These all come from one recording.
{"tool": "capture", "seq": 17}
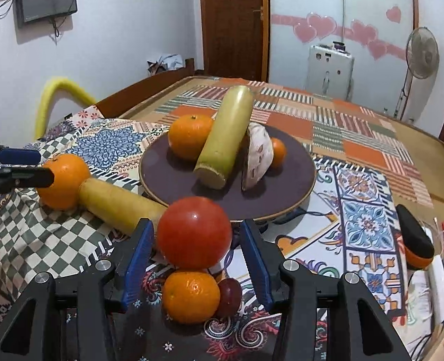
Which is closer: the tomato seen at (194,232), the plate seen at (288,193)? the tomato
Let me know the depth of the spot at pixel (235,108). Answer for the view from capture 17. about 218 mm
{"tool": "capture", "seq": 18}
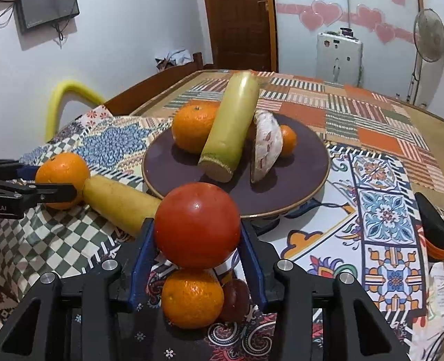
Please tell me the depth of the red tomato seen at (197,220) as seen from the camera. about 96 mm
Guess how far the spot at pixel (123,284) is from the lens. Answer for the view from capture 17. about 67 mm
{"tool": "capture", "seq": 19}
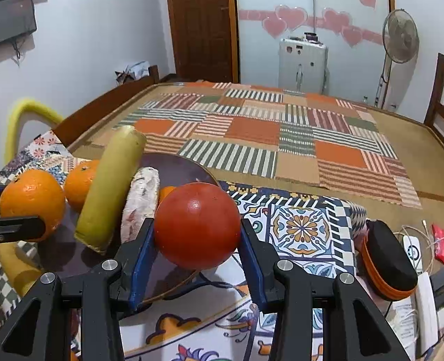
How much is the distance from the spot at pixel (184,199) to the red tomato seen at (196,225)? about 15 mm
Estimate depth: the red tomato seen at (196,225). about 97 mm
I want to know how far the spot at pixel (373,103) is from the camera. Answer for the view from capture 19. about 1622 mm
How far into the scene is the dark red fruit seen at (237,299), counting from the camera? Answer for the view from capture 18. about 112 mm
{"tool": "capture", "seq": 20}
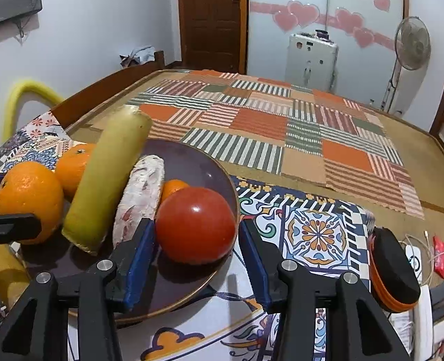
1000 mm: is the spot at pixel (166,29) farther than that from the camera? yes
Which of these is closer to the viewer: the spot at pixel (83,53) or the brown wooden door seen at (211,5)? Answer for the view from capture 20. the spot at pixel (83,53)
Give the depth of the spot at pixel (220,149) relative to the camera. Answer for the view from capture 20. about 584 mm
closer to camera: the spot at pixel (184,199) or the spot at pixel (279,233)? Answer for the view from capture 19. the spot at pixel (184,199)
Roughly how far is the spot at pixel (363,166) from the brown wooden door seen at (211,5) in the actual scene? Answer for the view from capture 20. about 2459 mm
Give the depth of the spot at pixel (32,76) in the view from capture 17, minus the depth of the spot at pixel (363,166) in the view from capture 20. 177 mm
